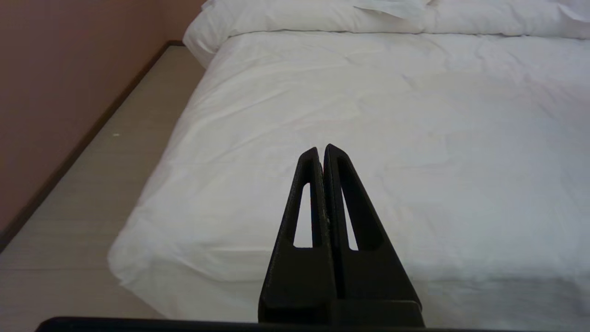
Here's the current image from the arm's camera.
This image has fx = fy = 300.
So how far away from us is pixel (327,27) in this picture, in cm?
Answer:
105.0
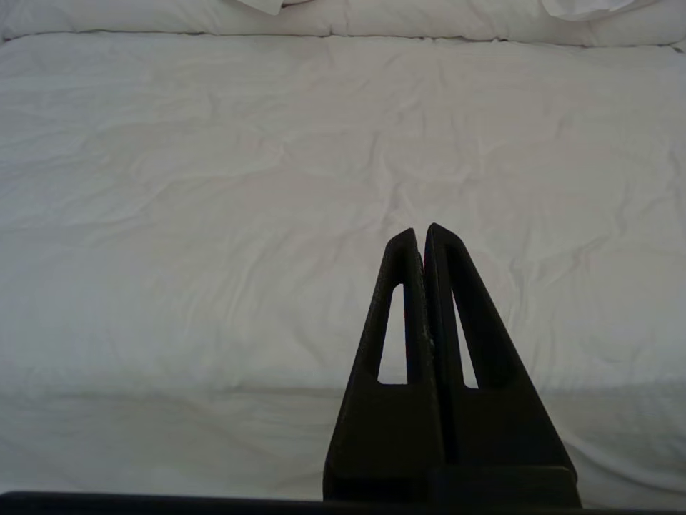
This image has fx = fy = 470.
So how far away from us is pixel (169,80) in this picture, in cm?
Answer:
89.2
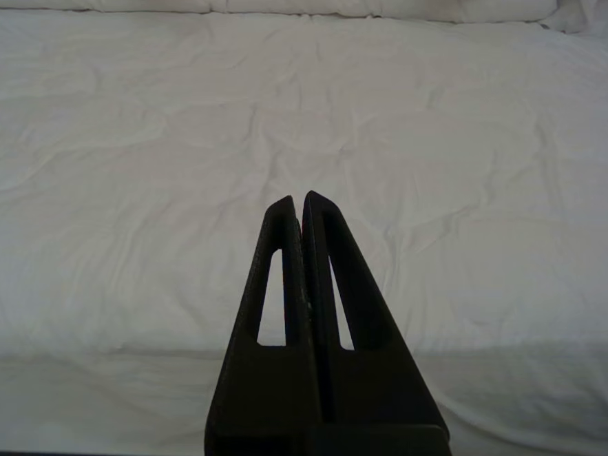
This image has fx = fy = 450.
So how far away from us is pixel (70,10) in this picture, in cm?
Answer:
100.9
